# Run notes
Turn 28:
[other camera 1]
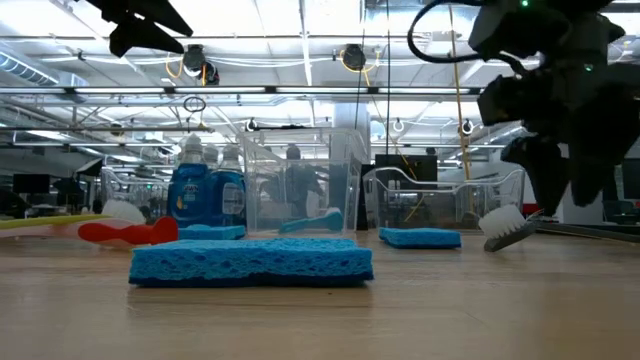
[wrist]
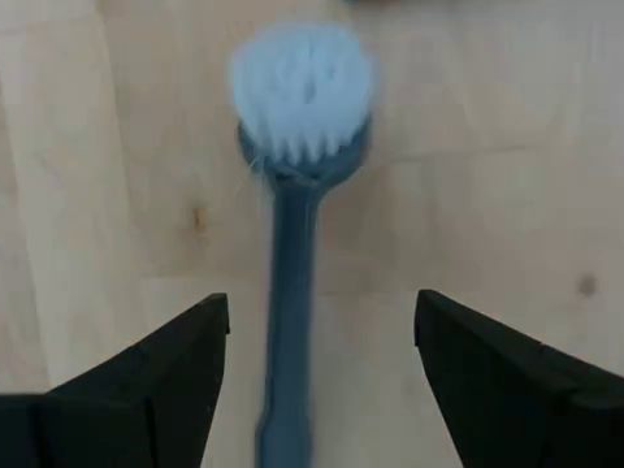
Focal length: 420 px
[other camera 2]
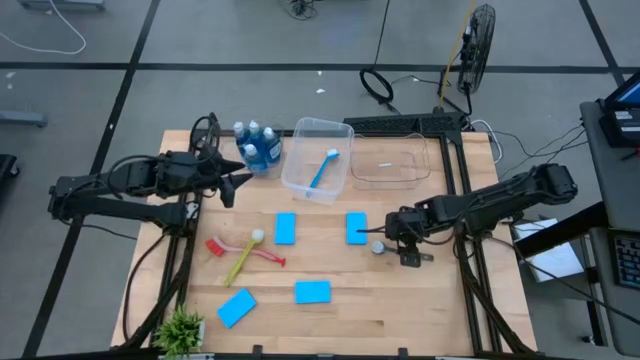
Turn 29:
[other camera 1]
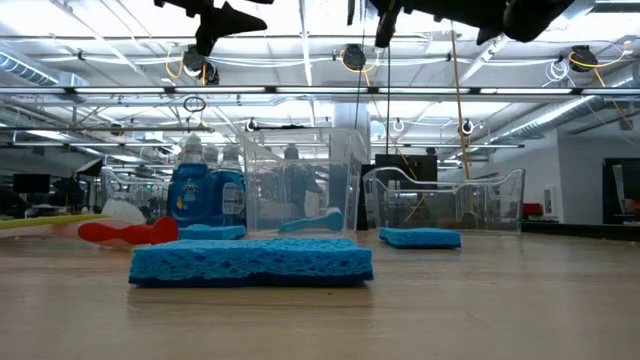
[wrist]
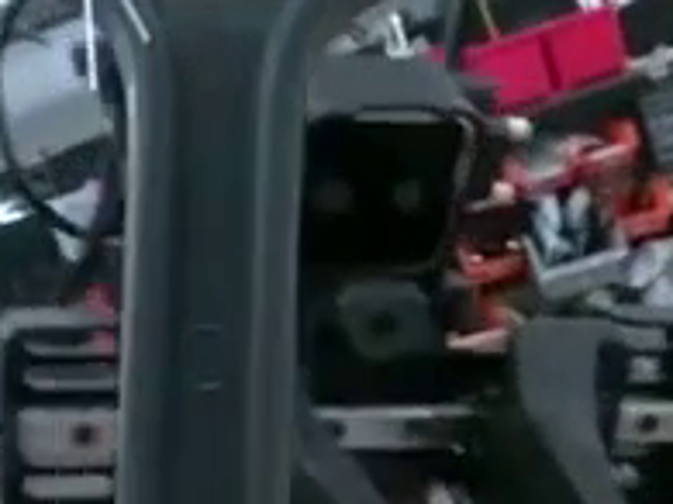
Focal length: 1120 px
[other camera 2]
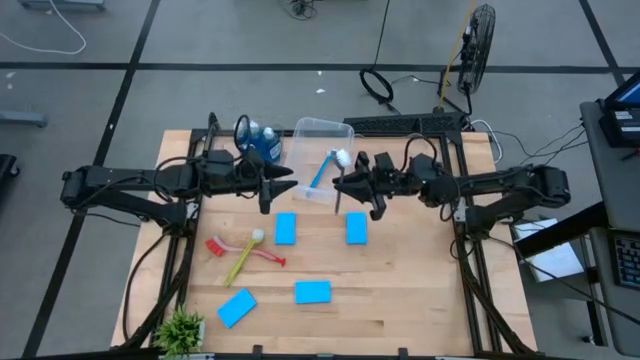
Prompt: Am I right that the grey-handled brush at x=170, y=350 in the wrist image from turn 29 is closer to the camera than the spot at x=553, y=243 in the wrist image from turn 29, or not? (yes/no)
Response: Yes

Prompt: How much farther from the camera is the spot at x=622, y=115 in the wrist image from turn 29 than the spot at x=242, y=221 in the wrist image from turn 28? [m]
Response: 2.107

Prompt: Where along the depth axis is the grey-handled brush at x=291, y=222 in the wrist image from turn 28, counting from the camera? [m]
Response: 0.141

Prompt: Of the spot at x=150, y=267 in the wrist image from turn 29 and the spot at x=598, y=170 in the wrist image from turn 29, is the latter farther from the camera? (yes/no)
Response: Yes

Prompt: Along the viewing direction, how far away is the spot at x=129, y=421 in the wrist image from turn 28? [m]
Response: 0.050

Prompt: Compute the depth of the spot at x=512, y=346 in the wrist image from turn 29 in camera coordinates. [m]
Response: 0.287

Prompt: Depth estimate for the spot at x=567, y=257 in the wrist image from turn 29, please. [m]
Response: 2.197

